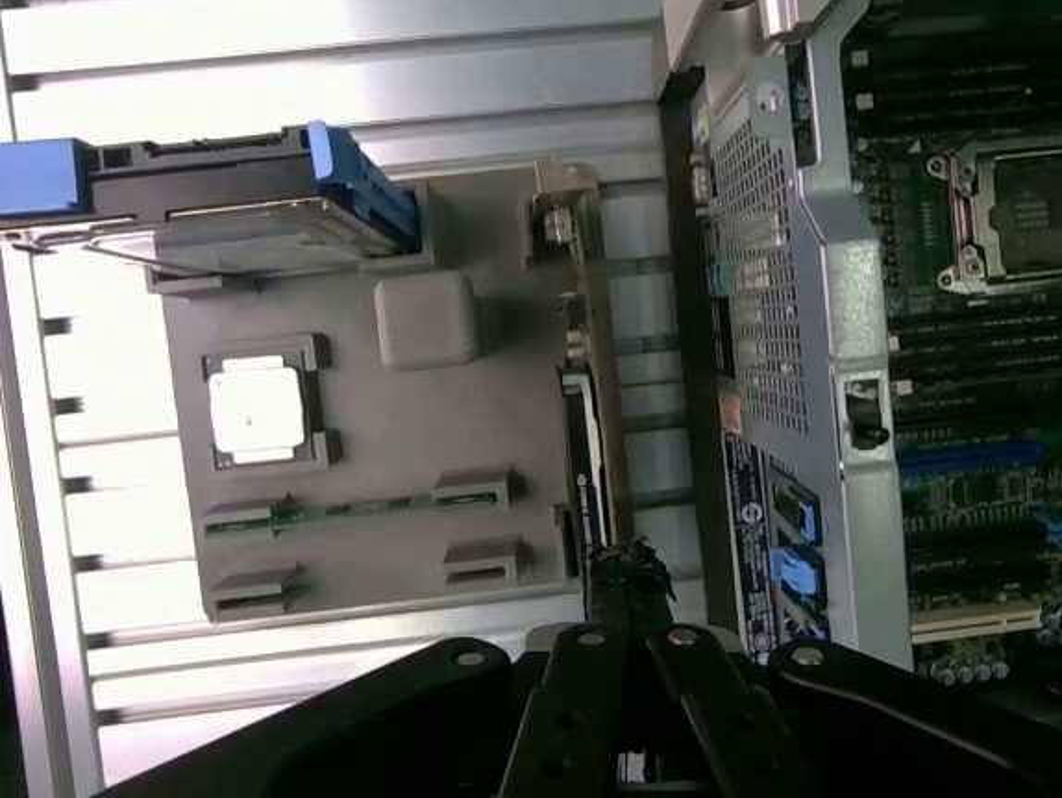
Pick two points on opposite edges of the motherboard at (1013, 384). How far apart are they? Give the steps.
True size ≈ 31.1 cm
Edges: (1013, 32), (1013, 660)
Size in pixels = 660 - 32 = 628 px
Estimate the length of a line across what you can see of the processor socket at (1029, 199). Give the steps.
True size ≈ 7.4 cm
Edges: (1024, 140), (1038, 289)
Size in pixels = sqrt((1038 - 1024)^2 + (289 - 140)^2) = 150 px
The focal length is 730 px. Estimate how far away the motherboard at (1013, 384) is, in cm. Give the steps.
Distance from the camera = focal length * true size / size in pixels = 730 * 31.1 / 628 = 36.2 cm
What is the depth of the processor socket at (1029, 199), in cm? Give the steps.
Distance from the camera = focal length * true size / size in pixels = 730 * 7.4 / 150 = 36.0 cm
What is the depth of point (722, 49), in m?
0.307
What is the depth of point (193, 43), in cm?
35.8
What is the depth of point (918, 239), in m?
0.355
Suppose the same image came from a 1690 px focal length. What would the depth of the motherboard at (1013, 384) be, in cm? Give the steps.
Distance from the camera = focal length * true size / size in pixels = 1690 * 31.1 / 628 = 83.7 cm
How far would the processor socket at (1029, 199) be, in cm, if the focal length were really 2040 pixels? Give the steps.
Distance from the camera = focal length * true size / size in pixels = 2040 * 7.4 / 150 = 100.6 cm
